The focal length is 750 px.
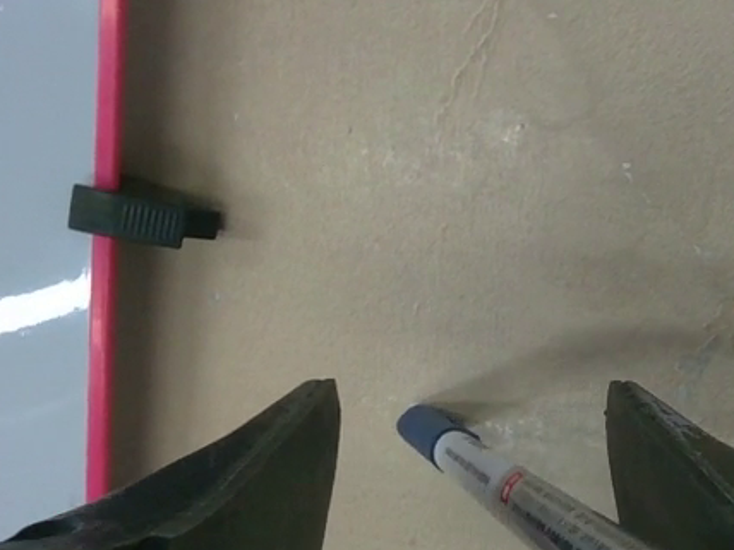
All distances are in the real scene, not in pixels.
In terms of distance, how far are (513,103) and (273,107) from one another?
7.6 cm

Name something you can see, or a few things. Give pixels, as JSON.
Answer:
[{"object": "marker", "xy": [549, 525]}]

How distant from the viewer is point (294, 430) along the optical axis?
0.373ft

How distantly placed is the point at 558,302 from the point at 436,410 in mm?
49

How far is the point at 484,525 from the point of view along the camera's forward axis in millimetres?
208

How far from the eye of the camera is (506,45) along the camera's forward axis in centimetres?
18.3

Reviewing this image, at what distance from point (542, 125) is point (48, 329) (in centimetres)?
15.8

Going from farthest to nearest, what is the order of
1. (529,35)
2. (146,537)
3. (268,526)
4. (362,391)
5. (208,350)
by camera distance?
(208,350), (362,391), (529,35), (268,526), (146,537)

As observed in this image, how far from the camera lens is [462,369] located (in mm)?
204

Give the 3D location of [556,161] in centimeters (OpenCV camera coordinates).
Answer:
(4.7, -2.8, 18.1)

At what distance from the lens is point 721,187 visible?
0.160 metres

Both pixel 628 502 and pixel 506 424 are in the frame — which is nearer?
pixel 628 502

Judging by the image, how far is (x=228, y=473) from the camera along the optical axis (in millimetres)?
97

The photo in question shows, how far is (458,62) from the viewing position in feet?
0.627

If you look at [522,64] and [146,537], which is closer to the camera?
[146,537]

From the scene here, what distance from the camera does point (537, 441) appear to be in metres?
0.195

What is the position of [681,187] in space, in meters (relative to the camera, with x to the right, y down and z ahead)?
(0.073, -0.020, 0.165)

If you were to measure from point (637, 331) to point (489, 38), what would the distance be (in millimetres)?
82
